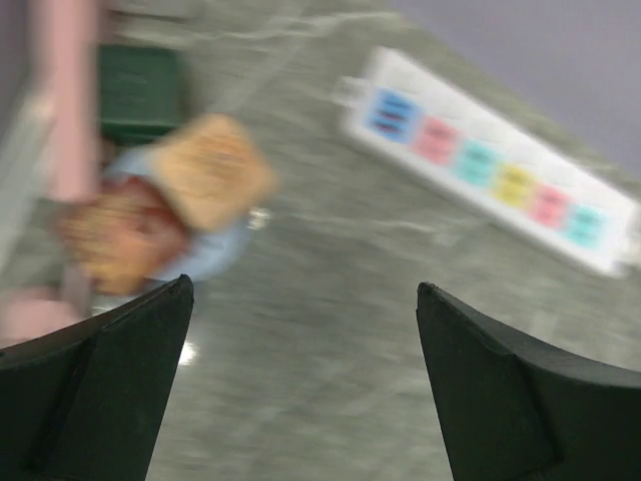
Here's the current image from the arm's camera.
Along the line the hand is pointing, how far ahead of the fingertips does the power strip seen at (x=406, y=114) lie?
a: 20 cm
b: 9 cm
a

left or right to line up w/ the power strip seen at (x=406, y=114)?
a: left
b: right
b

